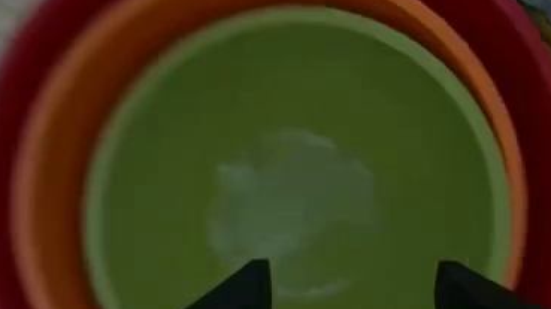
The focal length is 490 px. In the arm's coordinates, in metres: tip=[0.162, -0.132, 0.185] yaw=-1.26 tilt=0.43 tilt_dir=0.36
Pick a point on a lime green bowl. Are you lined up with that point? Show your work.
Lime green bowl: pixel (294, 206)
Where the gripper would land: (329, 247)
Offset right in the picture ≈ -0.019 m
Offset up in the picture ≈ 0.023 m
Picture right, in the arm's axes = (cos(yaw), sin(yaw)) = (cos(-1.26), sin(-1.26)) = (0.306, -0.952)
Picture up, in the arm's axes = (-sin(yaw), cos(yaw)) = (0.952, 0.306)
Move = offset right × picture right + offset up × picture up = -0.019 × (0.306, -0.952) + 0.023 × (0.952, 0.306) = (0.016, 0.025) m
Target = tip + move = (0.162, -0.132) + (0.016, 0.025) = (0.178, -0.107) m
Length of the move = √(0.016² + 0.025²) = 0.030 m
Lined up (within 0.02 m)? 0.030 ≥ 0.02, so no
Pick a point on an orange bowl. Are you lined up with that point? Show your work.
Orange bowl: pixel (69, 147)
Where the gripper would land: (329, 247)
Offset right in the picture ≈ -0.119 m
Offset up in the picture ≈ 0.047 m
Picture right, in the arm's axes = (cos(yaw), sin(yaw)) = (cos(-1.26), sin(-1.26)) = (0.306, -0.952)
Picture up, in the arm's axes = (-sin(yaw), cos(yaw)) = (0.952, 0.306)
Move = offset right × picture right + offset up × picture up = -0.119 × (0.306, -0.952) + 0.047 × (0.952, 0.306) = (0.008, 0.128) m
Target = tip + move = (0.162, -0.132) + (0.008, 0.128) = (0.170, -0.004) m
Length of the move = √(0.008² + 0.128²) = 0.128 m
Lined up (within 0.02 m)? 0.128 ≥ 0.02, so no
